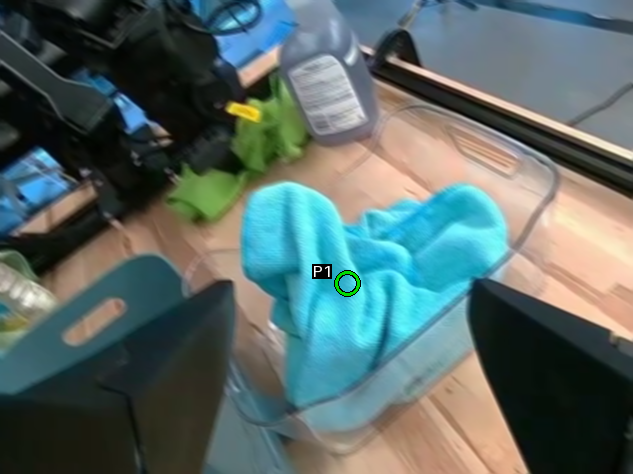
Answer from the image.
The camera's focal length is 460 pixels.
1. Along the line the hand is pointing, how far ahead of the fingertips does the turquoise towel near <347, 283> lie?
Approx. 182 millimetres.
